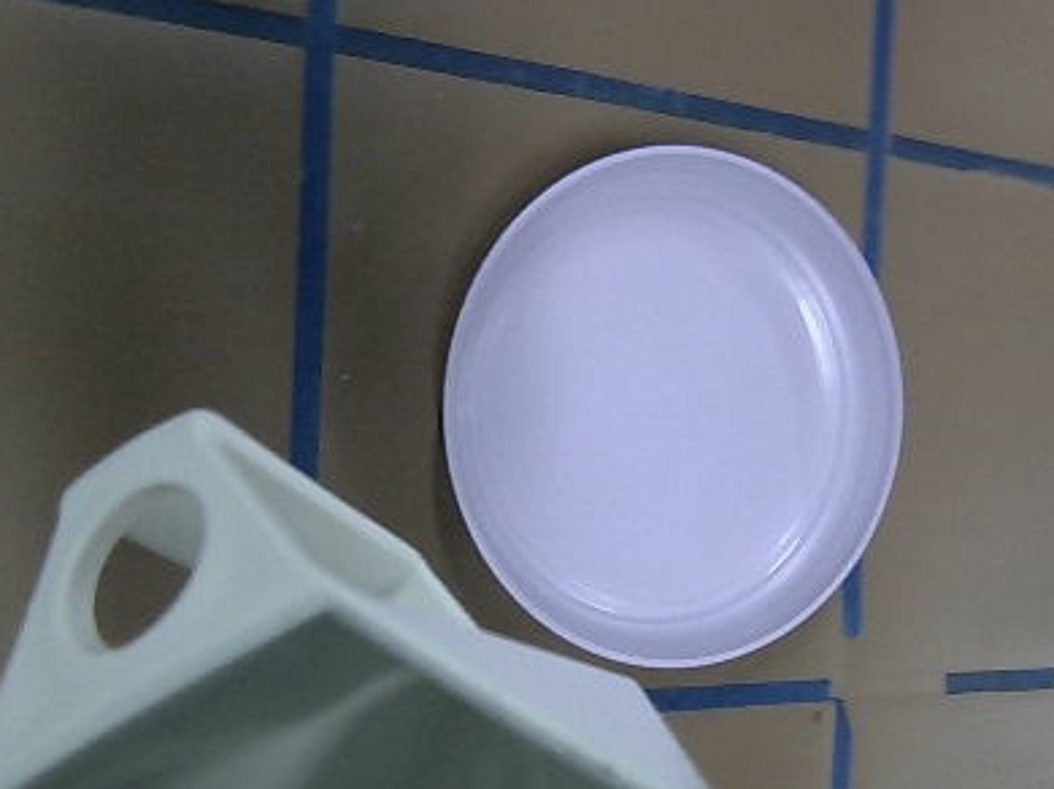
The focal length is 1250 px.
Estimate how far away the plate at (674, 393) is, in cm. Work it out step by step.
True size ≈ 19.7 cm
Edges: (674, 147), (674, 666)
Size in the image = 666 - 147 = 519 px
Depth = focal length × true size / size in the image = 1250 × 19.7 / 519 = 47.4 cm
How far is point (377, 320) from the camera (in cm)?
44.5
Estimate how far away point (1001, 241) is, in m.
0.572
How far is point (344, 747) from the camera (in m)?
0.190
